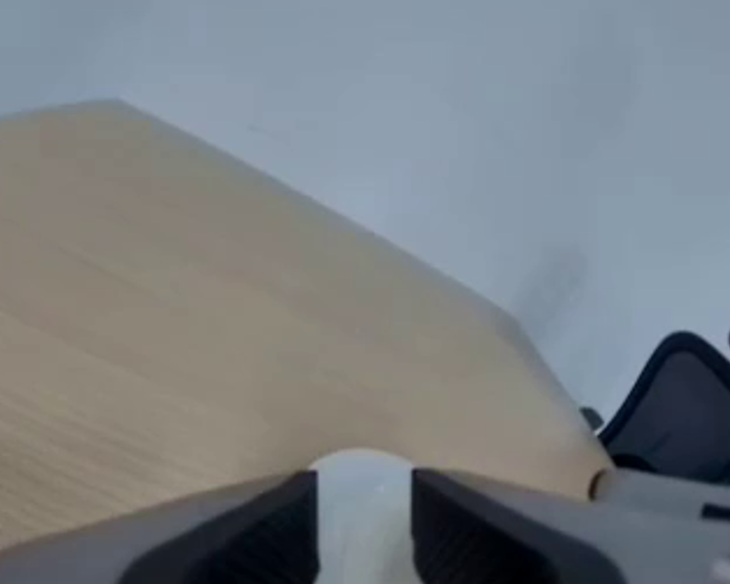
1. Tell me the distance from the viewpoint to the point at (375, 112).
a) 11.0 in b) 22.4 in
b)
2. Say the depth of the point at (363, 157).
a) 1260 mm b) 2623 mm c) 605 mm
c)
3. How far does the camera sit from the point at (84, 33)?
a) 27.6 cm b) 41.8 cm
b)
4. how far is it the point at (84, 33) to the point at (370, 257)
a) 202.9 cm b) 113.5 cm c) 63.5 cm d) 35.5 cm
c)
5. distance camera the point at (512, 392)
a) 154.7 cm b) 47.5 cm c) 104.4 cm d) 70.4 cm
b)
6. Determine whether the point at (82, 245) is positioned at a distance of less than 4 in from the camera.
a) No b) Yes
a)
